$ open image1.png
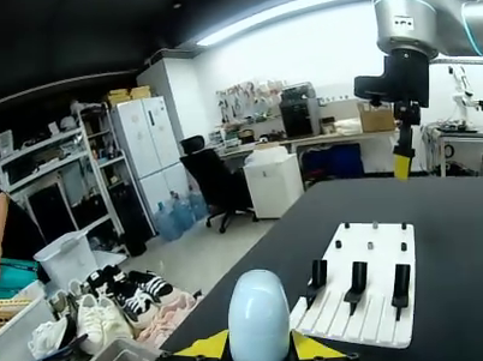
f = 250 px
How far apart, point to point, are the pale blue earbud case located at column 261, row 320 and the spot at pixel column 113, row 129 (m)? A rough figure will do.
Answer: 3.6 metres
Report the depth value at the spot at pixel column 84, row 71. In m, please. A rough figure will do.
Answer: 3.0 metres
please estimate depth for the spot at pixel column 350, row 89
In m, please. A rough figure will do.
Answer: 2.8 metres
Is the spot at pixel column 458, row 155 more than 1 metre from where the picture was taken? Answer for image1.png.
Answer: yes
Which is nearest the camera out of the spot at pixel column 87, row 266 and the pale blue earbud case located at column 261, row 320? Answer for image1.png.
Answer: the pale blue earbud case located at column 261, row 320
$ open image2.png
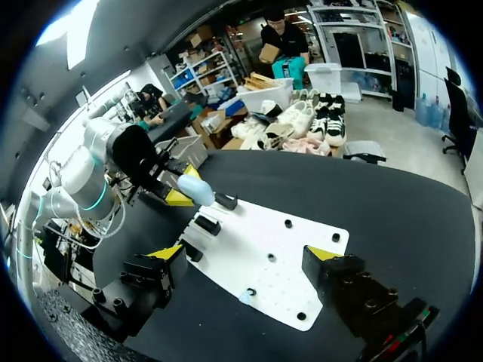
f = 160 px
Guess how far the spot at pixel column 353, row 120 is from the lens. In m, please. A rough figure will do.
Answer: 1.6 metres
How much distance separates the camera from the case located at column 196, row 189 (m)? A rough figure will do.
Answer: 0.2 metres
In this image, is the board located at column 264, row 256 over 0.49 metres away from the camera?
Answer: no
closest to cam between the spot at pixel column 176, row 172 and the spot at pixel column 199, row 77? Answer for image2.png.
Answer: the spot at pixel column 176, row 172
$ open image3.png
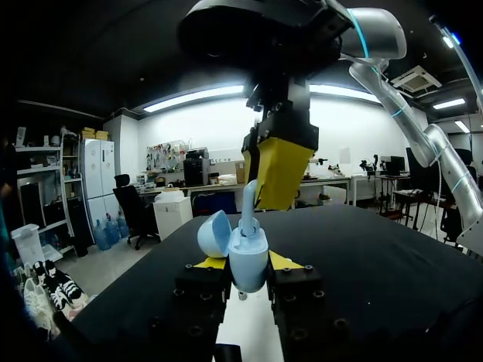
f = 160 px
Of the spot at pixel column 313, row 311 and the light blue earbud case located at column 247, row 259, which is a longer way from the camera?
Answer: the light blue earbud case located at column 247, row 259
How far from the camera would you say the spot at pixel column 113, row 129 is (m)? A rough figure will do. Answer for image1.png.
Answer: 3.1 metres
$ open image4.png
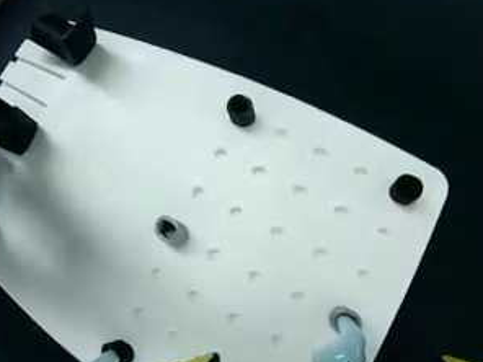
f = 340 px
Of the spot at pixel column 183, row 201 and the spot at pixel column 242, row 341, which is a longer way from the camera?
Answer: the spot at pixel column 183, row 201
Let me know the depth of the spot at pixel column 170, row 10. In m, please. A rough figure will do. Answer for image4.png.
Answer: 0.2 metres
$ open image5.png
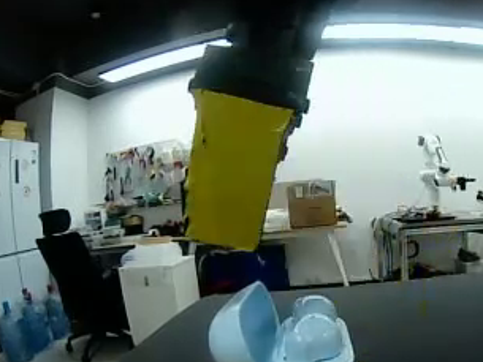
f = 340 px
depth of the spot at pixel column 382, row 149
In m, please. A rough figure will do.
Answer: 2.8 metres
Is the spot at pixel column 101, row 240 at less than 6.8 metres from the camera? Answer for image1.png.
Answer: yes
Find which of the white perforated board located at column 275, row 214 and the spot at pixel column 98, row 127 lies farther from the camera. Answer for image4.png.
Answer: the spot at pixel column 98, row 127
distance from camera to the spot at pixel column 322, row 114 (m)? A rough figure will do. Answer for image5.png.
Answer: 3.0 metres
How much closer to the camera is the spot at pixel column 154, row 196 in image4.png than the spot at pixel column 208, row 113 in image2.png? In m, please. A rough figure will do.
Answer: 1.9 metres
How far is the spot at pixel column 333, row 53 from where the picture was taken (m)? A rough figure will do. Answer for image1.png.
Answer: 2.8 metres
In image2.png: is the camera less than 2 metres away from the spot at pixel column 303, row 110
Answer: yes
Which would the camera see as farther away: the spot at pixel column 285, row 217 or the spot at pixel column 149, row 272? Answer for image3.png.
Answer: the spot at pixel column 285, row 217
